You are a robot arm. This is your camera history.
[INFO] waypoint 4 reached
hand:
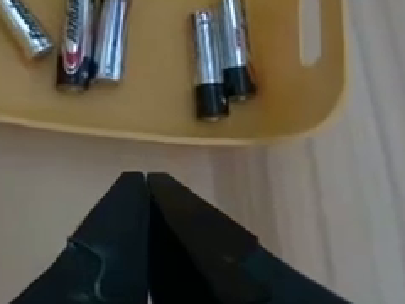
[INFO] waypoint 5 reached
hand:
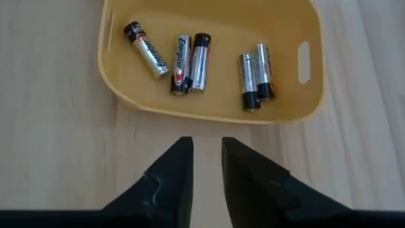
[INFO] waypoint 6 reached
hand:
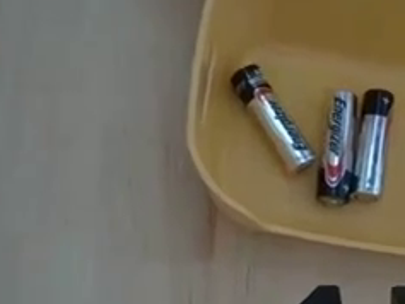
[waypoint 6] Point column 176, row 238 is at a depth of 229 millimetres.
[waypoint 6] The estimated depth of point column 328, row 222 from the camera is 229 millimetres.
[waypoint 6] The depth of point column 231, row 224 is 231 millimetres.
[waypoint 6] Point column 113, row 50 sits 257 millimetres from the camera.
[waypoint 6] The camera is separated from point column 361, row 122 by 241 millimetres.
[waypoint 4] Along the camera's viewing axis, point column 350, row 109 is 284 millimetres out.
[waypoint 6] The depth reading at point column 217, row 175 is 235 millimetres.
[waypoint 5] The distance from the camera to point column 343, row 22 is 307 millimetres.
